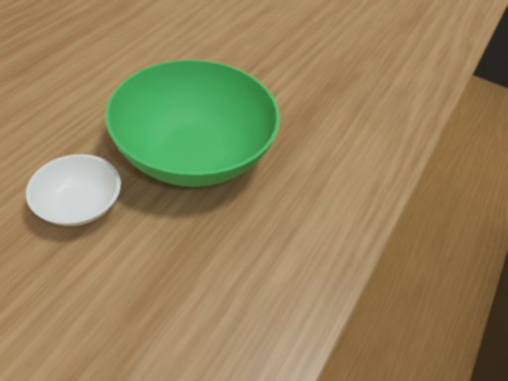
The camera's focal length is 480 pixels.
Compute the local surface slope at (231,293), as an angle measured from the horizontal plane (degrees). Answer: around 0 deg
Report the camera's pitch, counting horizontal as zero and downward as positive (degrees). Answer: around 50 deg
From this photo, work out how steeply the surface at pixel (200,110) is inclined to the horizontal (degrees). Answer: around 37 deg
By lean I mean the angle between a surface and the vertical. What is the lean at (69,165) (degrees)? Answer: around 27 deg
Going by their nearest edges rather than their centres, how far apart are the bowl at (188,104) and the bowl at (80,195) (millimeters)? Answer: around 14 mm
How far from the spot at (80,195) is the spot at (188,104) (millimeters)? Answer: around 150 mm
